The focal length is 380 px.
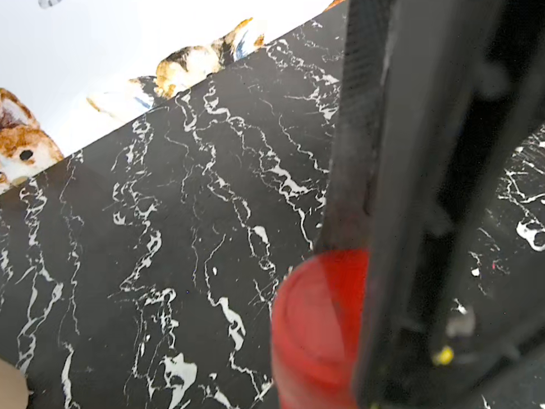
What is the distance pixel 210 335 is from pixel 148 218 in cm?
17.2

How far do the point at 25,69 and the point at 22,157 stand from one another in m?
0.124

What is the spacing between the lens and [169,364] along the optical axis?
353 mm

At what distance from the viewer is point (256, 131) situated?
0.495 m

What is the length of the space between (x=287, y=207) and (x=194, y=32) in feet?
1.241

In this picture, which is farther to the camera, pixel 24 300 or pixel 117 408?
pixel 24 300

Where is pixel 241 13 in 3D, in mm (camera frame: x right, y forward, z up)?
(-47, 636, 299)

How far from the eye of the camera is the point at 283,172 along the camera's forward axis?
43.0cm

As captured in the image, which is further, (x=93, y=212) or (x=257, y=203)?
(x=93, y=212)

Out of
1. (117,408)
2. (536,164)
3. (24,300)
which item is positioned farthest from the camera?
(24,300)

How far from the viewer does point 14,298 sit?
47.8 cm

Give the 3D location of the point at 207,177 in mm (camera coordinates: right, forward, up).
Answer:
(-71, 475, 32)

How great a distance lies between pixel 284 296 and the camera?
72mm

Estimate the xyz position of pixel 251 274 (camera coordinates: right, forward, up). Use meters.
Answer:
(-0.015, 0.370, -0.059)

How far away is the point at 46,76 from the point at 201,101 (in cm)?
20.7

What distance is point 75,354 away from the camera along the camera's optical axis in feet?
1.314

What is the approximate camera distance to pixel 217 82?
609 mm

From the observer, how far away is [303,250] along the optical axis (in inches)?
14.16

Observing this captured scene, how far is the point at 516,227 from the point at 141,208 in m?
0.404

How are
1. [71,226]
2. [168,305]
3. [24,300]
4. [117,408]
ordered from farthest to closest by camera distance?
1. [71,226]
2. [24,300]
3. [168,305]
4. [117,408]

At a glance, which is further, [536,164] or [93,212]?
[93,212]

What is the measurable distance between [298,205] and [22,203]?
0.394m

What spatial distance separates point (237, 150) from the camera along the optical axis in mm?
485
